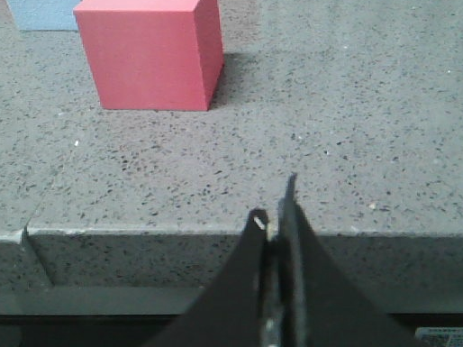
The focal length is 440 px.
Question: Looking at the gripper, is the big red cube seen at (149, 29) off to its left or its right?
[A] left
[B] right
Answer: A

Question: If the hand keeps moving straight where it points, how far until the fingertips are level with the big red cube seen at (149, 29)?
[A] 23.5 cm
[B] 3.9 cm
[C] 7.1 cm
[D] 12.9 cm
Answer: D

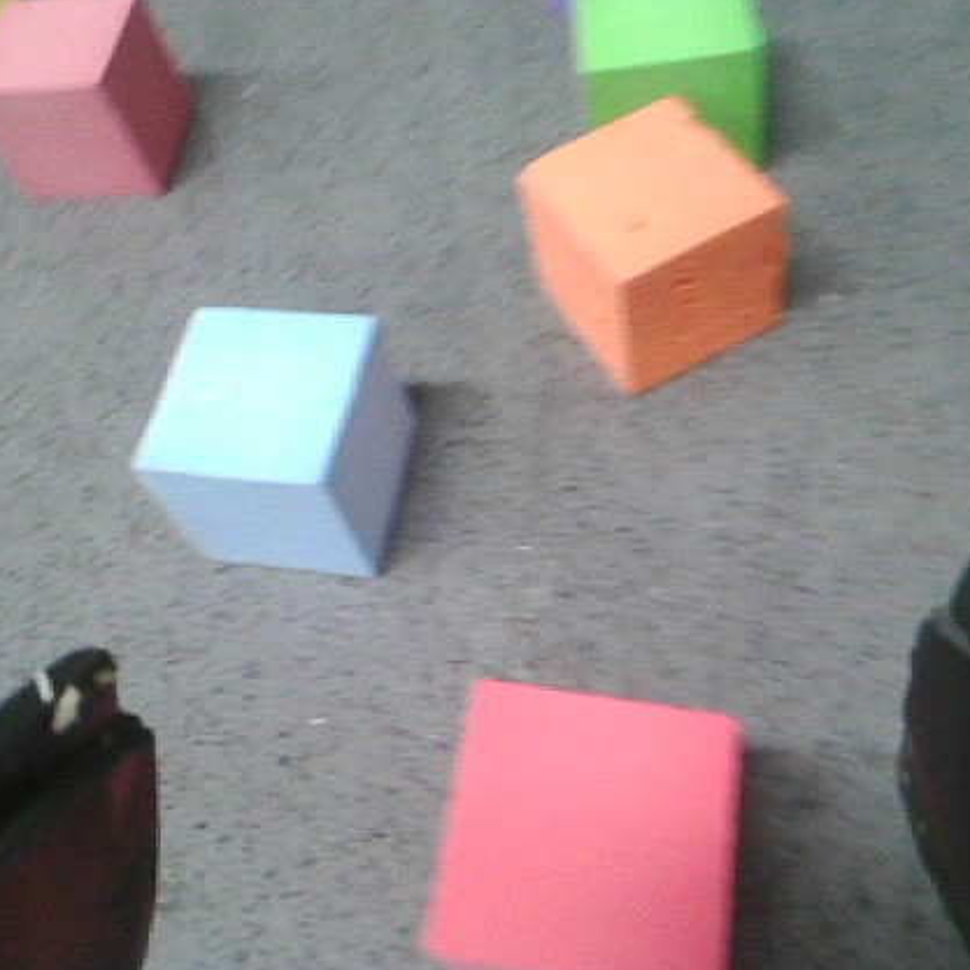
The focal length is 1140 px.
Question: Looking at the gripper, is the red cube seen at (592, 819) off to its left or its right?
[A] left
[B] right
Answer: B

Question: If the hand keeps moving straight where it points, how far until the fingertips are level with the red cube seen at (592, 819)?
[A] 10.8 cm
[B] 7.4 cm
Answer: A

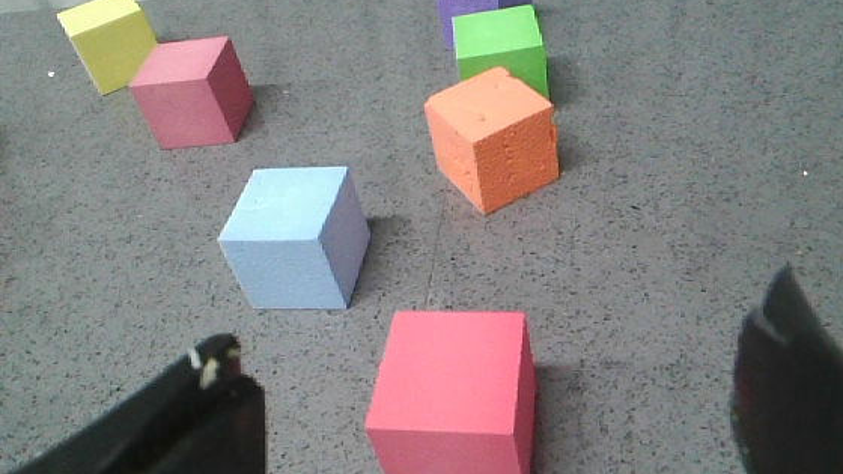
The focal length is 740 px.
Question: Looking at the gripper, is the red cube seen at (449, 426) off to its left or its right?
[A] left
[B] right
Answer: A

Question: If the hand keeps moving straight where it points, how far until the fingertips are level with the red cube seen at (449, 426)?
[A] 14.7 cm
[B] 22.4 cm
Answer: A

